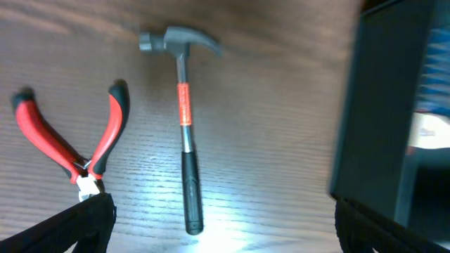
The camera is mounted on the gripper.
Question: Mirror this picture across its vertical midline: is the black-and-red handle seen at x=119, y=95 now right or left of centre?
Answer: right

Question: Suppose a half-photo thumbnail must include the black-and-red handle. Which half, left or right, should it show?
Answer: left

